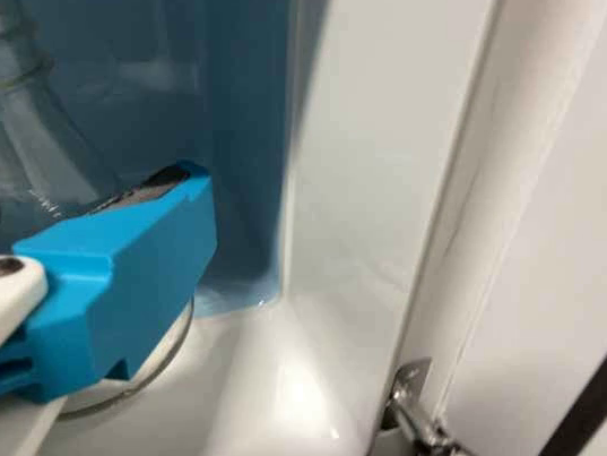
farther one between the metal hinge seen at (422, 421) and the spot at (479, 355)	metal hinge seen at (422, 421)
larger camera distance the spot at (478, 257) or the spot at (492, 37)	spot at (478, 257)
the spot at (324, 214) range from camera (mm)	166
depth at the spot at (382, 292) (mm)	142
